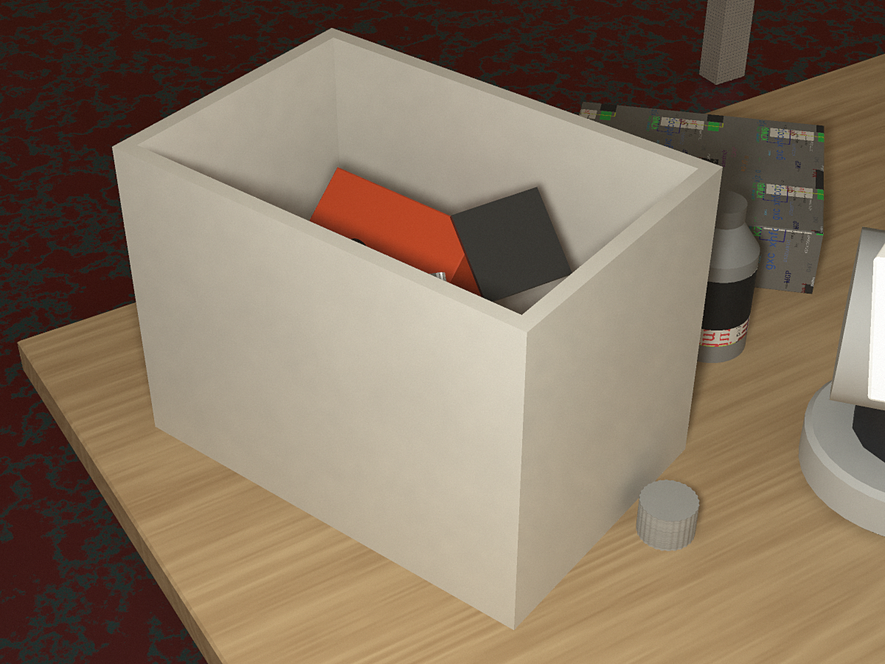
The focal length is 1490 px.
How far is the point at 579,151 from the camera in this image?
0.92 m

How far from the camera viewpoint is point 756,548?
0.93 metres

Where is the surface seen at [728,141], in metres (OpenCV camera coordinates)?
(0.233, -0.156, 1.214)

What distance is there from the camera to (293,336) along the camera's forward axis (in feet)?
2.84

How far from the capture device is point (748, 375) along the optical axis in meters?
1.06

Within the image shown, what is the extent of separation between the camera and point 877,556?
0.92 m

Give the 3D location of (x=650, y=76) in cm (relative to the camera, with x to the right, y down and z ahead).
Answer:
(45.4, -55.7, 324.2)

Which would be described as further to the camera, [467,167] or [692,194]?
[467,167]

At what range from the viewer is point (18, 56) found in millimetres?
3316

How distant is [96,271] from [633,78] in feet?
4.15

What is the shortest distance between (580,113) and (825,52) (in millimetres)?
2255

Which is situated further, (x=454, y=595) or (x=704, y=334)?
(x=704, y=334)

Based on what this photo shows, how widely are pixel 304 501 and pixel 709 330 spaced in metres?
0.32

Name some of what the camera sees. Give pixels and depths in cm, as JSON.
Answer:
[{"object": "cap", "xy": [667, 515], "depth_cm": 91.3}]

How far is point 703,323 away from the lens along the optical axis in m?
1.05

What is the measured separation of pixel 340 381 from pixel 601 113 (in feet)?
1.59

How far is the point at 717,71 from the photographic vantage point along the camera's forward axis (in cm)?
318.4

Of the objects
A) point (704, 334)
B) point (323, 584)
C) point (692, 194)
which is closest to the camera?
point (692, 194)
